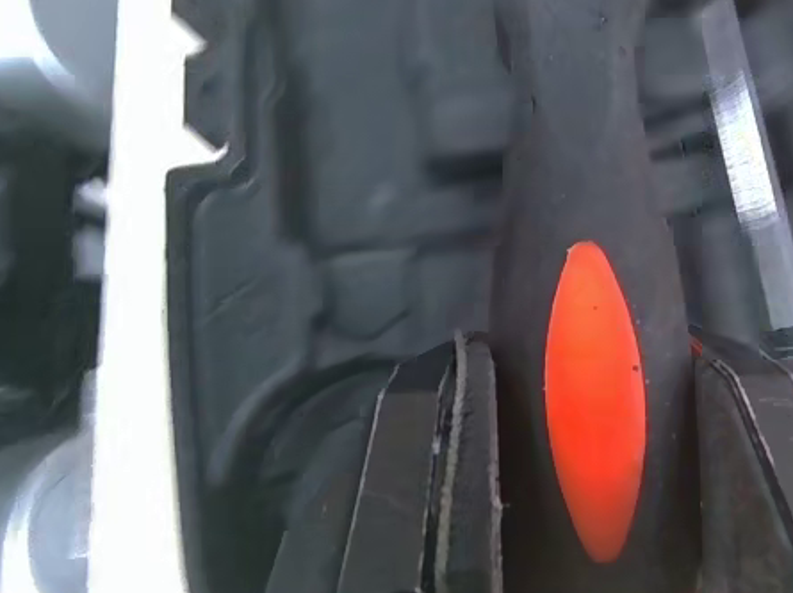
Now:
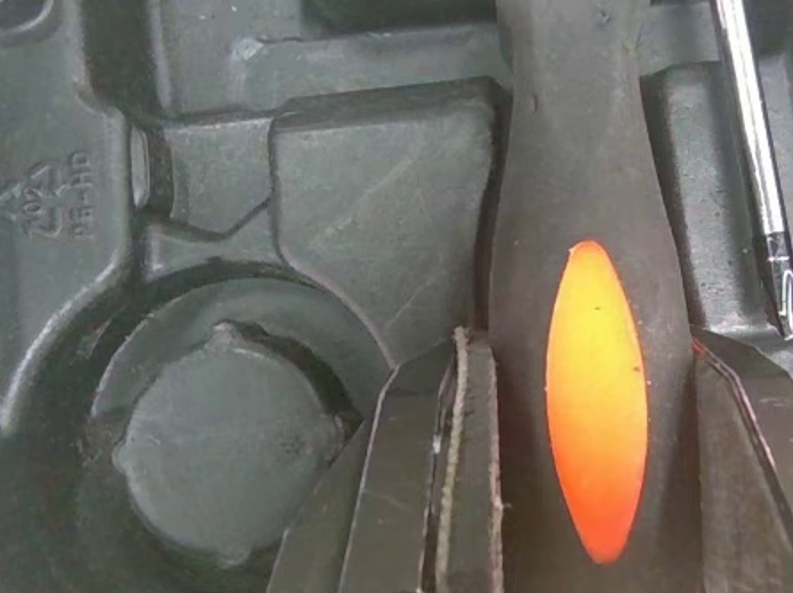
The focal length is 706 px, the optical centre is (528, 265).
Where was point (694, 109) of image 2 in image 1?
[719, 235]
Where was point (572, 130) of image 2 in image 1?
moved
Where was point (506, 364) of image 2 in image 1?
on the gripper
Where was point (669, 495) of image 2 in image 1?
moved
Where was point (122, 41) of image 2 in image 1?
[299, 196]
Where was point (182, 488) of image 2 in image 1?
hidden
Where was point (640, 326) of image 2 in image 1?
moved
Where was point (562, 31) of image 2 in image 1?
moved
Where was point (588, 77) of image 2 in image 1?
moved
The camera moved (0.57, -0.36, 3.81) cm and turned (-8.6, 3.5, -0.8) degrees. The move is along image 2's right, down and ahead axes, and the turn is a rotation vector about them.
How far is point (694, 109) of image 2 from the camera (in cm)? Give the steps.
Match in image 1: (719, 235)
Lens distortion: small
Corrected for the turn = (719, 235) rotated by (8.6, -3.5, 0.8) degrees = (677, 131)
Disparity in y = 131 - 109 = 22 px
Pixels from centre = 131 - 265 = -134 px
Depth = (focal length * move down - pixels from centre * move ahead) / disparity = (706 * (-0.36) - (-134) * 3.81) / 22 = (-254.16 - (-510.54)) / 22 = 256.38 / 22 = 11.7 cm
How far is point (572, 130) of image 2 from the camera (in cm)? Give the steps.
Match in image 1: it moved, so can't triangulate
Depth by eye: about 8.8 cm
